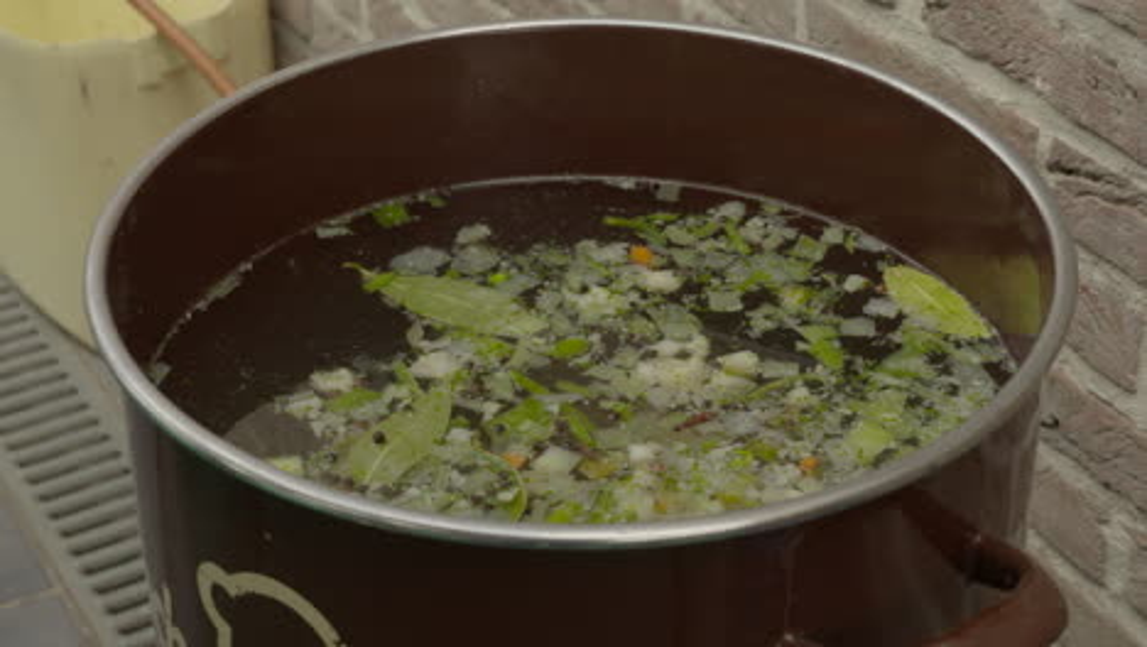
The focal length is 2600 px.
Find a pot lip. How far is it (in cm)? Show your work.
Location: (579, 533)
Endpoints: (101, 349), (1057, 349)
Apparent span = 1057 − 101 = 956 px
Actual span ≈ 36.0 cm
Depth = focal length × actual span ÷ apparent span = 2600 × 36.0 ÷ 956 = 97.9 cm
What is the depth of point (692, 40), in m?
1.240
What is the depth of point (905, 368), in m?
1.192
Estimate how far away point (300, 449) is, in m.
1.146
